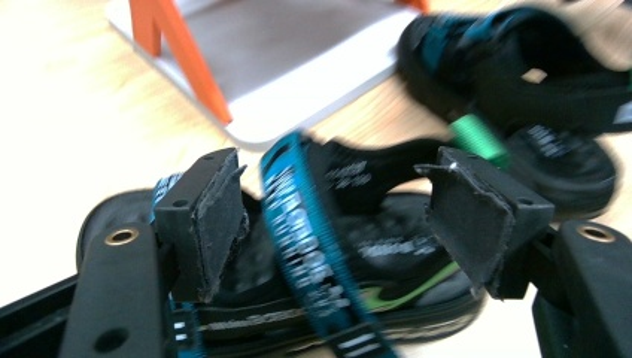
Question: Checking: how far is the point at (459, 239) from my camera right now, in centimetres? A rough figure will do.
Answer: The point at (459, 239) has a depth from the camera of 9 cm.

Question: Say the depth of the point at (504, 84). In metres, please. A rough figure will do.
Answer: The estimated depth of the point at (504, 84) from the camera is 0.18 m.

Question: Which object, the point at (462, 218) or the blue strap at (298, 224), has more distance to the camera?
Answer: In terms of distance to the camera, between the point at (462, 218) and the blue strap at (298, 224) the larger belongs to the blue strap at (298, 224).

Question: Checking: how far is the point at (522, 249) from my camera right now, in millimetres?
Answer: The point at (522, 249) is at a depth of 73 mm.

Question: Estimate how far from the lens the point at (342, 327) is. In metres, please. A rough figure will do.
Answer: The point at (342, 327) sits 0.11 m from the camera.

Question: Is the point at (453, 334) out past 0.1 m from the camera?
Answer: yes

